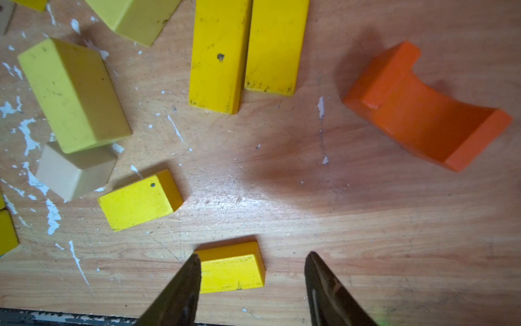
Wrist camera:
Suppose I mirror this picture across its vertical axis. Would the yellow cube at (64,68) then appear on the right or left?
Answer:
right
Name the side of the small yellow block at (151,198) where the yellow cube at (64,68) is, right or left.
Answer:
left
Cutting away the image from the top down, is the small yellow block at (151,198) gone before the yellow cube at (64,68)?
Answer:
no
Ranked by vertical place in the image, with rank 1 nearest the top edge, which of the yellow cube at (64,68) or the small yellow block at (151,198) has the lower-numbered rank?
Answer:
the yellow cube
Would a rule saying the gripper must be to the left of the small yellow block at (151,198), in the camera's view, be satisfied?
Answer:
no
